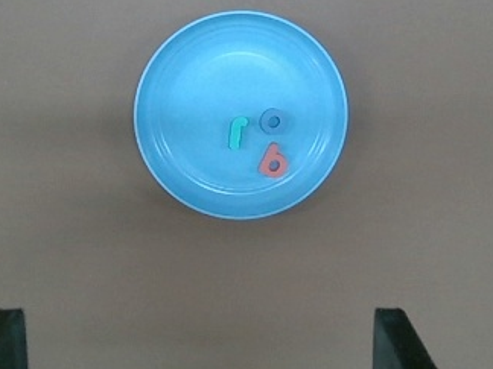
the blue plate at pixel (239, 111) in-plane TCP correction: 10 mm right and 15 mm up
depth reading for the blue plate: 565 mm
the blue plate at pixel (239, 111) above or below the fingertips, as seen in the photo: above
